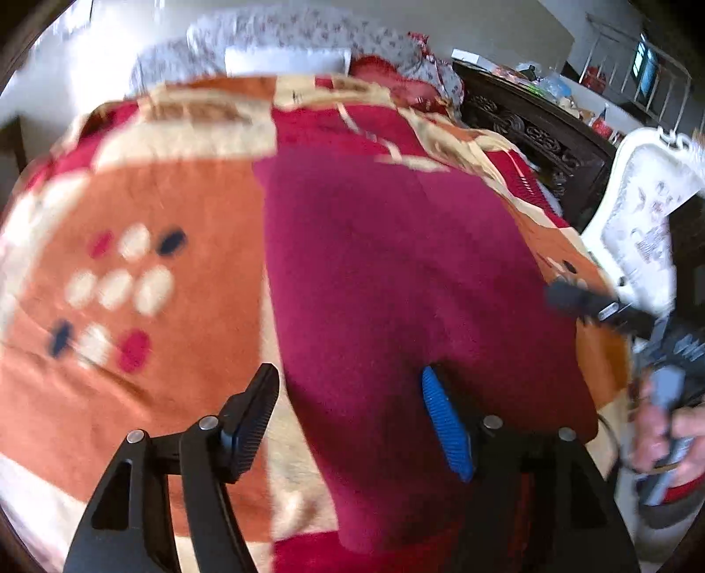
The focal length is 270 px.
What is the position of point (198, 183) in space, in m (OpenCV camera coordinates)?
(-0.153, -0.114, 0.224)

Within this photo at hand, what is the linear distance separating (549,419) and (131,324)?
26.3cm

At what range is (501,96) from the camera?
824 millimetres

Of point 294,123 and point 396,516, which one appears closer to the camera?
point 396,516

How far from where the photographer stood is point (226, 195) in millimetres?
225

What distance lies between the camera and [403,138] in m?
0.381

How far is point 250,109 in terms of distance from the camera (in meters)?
0.343

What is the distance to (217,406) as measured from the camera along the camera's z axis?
129 millimetres

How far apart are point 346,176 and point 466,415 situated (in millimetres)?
152

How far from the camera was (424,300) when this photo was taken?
12.9 cm

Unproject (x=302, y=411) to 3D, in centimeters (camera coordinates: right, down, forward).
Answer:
(-2.0, 4.9, 10.7)

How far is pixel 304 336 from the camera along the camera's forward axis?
0.117m

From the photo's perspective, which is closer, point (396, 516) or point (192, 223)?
point (396, 516)

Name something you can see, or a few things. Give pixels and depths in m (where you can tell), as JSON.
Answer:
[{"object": "maroon garment", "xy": [396, 273], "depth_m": 0.133}, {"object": "white chair", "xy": [638, 211]}]

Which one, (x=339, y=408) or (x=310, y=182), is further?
(x=310, y=182)

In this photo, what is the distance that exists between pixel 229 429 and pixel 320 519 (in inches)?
3.52

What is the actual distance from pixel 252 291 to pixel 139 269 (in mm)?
104

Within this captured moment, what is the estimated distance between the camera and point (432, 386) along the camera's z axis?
0.098 meters
